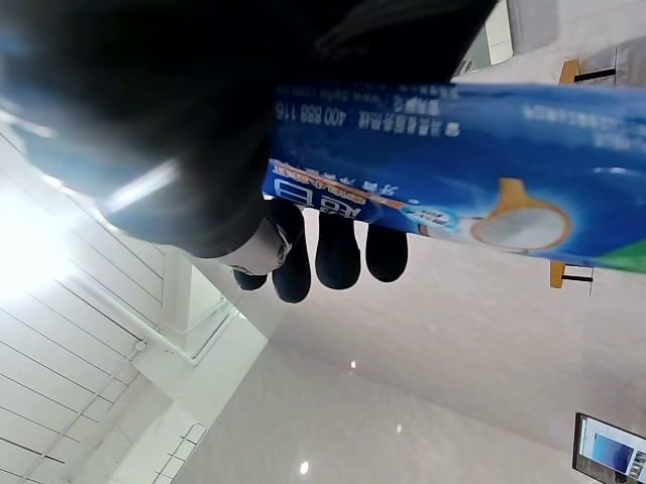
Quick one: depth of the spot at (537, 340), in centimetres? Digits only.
71.3

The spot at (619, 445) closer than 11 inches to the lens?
no

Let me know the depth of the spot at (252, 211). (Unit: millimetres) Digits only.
84

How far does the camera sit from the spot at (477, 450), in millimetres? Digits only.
1061

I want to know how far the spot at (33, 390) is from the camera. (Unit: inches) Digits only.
64.7

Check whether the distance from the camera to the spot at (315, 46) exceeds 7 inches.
no

